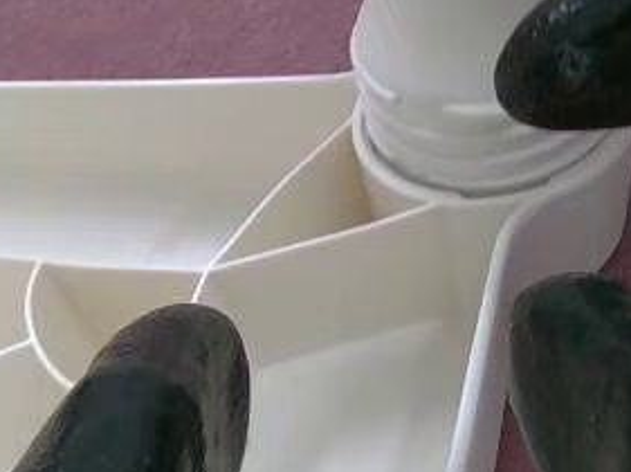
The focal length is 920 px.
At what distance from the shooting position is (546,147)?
0.16 m

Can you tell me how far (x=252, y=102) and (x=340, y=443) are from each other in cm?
8.3

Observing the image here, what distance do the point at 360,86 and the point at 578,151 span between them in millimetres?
45

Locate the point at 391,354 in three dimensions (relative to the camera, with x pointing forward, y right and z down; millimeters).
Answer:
(191, 16, 25)

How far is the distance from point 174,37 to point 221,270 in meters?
0.14

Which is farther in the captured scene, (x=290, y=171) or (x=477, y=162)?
(x=290, y=171)

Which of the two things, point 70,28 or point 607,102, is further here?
point 70,28

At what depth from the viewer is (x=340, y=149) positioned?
0.678 ft

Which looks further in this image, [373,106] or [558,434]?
[373,106]

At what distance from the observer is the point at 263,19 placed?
289 mm

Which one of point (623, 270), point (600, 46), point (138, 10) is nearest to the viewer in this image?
point (600, 46)

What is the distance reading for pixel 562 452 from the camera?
8.6 cm

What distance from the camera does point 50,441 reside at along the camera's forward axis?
6.7 cm

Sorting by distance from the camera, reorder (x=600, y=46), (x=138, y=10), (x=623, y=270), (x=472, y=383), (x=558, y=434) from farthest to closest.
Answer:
1. (x=138, y=10)
2. (x=623, y=270)
3. (x=472, y=383)
4. (x=600, y=46)
5. (x=558, y=434)

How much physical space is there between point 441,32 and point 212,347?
85 millimetres

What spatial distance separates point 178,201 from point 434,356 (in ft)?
0.29

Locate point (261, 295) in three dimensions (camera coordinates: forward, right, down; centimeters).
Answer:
(18.5, -1.1, 1.2)

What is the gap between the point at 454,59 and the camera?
157mm

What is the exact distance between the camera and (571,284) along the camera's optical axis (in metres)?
0.10

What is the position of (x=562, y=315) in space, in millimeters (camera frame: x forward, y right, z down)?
(92, 25, 8)

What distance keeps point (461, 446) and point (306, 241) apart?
5.7 centimetres

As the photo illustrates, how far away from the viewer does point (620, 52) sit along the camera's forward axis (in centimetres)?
10.7

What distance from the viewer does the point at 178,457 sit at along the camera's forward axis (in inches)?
2.66
